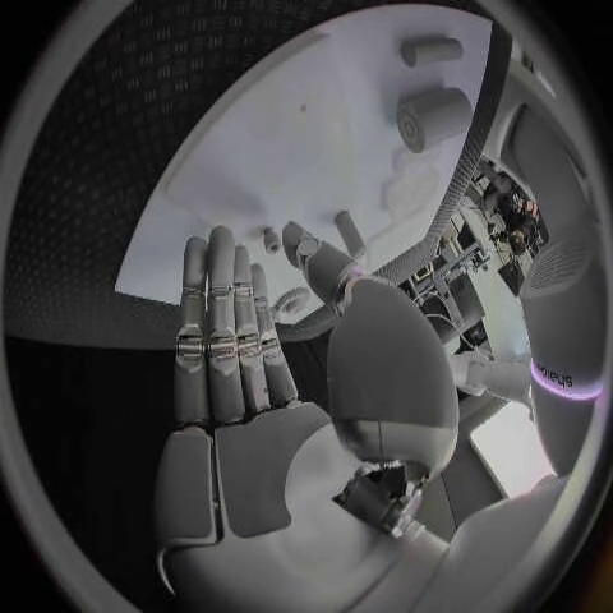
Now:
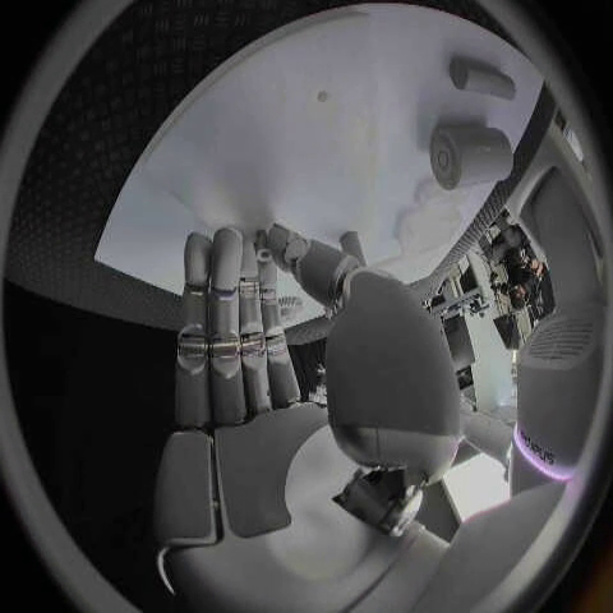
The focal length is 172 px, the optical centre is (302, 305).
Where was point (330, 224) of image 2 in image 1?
[323, 208]
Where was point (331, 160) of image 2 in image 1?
[316, 155]
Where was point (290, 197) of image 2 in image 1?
[287, 193]
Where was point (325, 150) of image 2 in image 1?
[310, 148]
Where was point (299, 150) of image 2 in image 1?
[289, 153]
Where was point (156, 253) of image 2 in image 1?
[173, 271]
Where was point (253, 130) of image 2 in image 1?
[252, 146]
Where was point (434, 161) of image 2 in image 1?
[403, 132]
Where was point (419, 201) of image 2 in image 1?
[398, 169]
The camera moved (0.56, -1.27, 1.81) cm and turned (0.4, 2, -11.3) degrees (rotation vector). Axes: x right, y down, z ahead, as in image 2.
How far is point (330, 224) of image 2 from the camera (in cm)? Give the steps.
In image 1: (323, 208)
Lens distortion: too large to triangulate
Depth ≈ 12.7 cm
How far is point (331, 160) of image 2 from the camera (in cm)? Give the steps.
In image 1: (316, 155)
Lens distortion: too large to triangulate
Depth ≈ 8.4 cm
